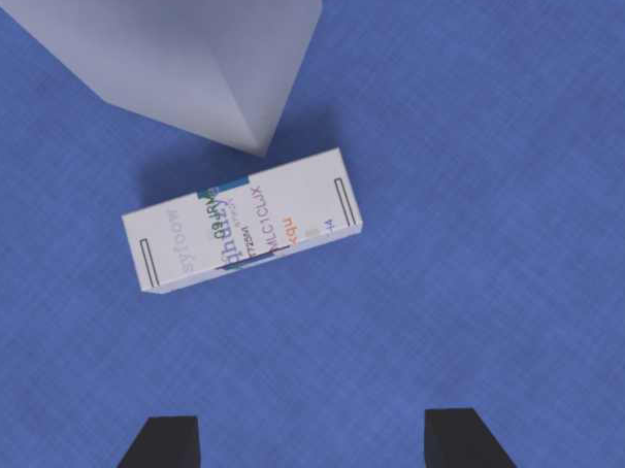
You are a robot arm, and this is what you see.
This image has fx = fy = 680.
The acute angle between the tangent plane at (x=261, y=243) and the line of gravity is 90 deg.
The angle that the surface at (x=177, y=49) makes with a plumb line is 0 deg.
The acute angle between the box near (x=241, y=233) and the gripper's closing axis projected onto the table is 15 deg.
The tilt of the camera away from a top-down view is 8 deg.
